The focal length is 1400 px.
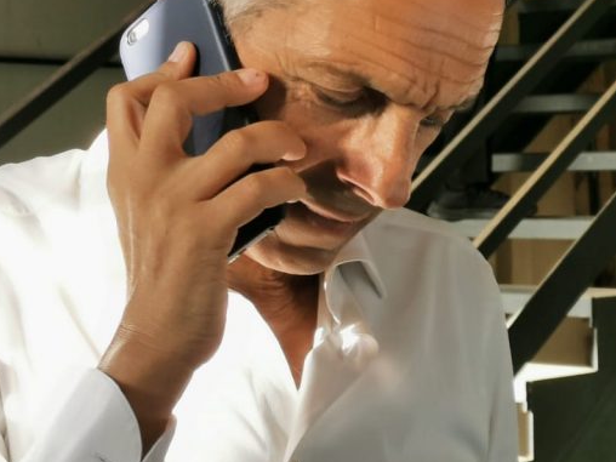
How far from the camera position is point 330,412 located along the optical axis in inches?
50.1

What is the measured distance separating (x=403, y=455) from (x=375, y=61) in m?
0.39

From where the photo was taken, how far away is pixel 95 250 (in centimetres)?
122

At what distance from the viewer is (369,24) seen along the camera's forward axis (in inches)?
44.6

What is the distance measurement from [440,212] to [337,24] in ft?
11.3

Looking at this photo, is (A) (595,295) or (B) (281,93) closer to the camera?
(B) (281,93)

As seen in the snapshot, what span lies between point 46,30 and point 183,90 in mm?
4390

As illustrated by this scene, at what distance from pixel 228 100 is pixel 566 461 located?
8.69ft

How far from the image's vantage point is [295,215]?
1.22 meters

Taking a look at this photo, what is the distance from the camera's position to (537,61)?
3.42 metres

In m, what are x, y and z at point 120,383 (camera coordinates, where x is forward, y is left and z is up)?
(0.96, 0.13, -0.10)

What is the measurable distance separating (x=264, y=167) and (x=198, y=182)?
0.14 metres

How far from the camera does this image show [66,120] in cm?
535

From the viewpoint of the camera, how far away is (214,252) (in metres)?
0.97

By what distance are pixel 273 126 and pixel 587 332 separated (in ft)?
19.8

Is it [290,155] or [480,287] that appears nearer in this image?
[290,155]

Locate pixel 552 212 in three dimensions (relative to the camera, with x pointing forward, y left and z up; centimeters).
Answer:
(679, -117, 9)

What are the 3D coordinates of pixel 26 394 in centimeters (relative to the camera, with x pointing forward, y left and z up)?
(112, 23, -13)

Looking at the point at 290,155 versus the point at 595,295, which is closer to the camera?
the point at 290,155

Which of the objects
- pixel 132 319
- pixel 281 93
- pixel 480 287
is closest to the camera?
pixel 132 319

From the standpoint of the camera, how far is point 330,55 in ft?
3.73

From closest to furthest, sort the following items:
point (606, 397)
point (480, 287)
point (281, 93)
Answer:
point (281, 93), point (480, 287), point (606, 397)

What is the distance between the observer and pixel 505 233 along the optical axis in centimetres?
324
